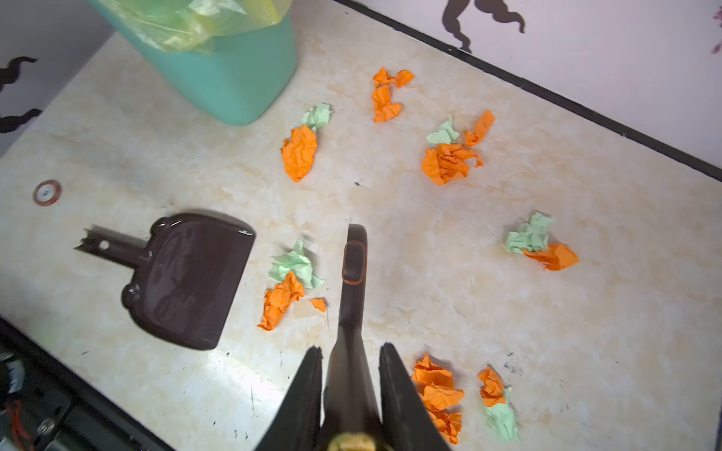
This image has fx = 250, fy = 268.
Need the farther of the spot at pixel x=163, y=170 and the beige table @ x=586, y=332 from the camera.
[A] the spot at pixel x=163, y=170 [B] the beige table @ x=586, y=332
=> A
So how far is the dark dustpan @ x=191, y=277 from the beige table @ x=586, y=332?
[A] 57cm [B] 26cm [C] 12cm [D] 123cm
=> A
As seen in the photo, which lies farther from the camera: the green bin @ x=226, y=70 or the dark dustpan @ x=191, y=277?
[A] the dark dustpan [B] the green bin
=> A
